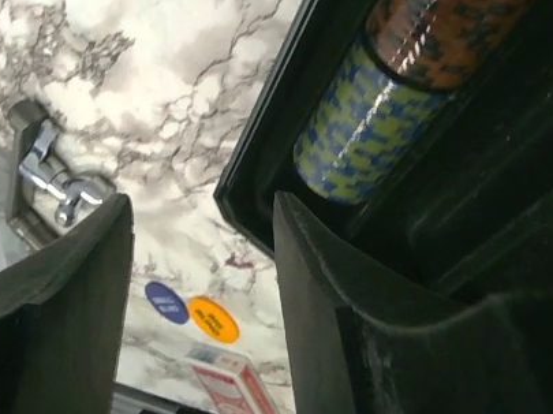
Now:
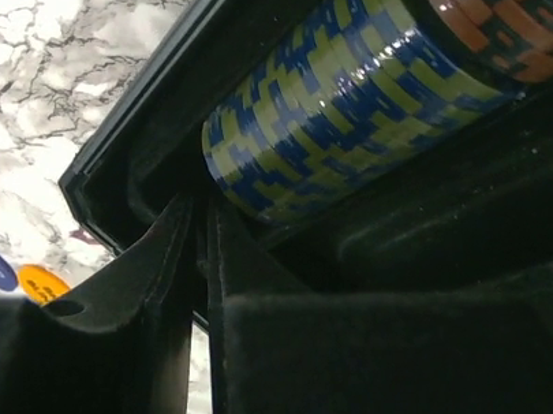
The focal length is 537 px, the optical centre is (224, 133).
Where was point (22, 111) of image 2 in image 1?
[187, 167]
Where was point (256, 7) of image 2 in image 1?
[307, 72]
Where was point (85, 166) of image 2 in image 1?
[227, 180]
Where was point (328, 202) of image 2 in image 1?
[369, 181]
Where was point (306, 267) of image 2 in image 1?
[385, 248]
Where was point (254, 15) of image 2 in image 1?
[307, 76]
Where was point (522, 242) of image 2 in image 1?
[515, 202]
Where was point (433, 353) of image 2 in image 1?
on the gripper
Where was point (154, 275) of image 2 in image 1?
on the gripper
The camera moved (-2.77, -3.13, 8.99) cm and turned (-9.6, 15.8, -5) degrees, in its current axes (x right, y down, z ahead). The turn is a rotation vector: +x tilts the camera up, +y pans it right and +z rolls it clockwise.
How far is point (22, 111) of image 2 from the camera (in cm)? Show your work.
Same point in image 1: (187, 167)
Lens distortion: small
With the camera's turn undone = (187, 167) rotated by (9.6, -15.8, 5) degrees = (32, 65)
Disparity in y = 65 - 111 = -46 px
Pixels from centre = 65 - 133 = -68 px
Depth = (focal length · move down - pixels from centre · move ahead) / disparity = (537 · (-3.13) - (-68) · 8.99) / (-46) = (-1680.81 - (-611.32)) / (-46) = -1069.49 / (-46) = 23.2 cm
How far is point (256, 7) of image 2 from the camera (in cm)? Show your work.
Same point in image 1: (307, 72)
Lens distortion: small
With the camera's turn undone = (307, 72) rotated by (9.6, -15.8, 5) degrees = (167, -20)
Disparity in x = 167 - 256 = -89 px
Pixels from centre = 167 - 224 = -57 px
Depth = (focal length · move right - pixels from centre · move ahead) / disparity = (537 · (-2.77) - (-57) · 8.99) / (-89) = (-1487.49 - (-512.43)) / (-89) = -975.06 / (-89) = 11.0 cm
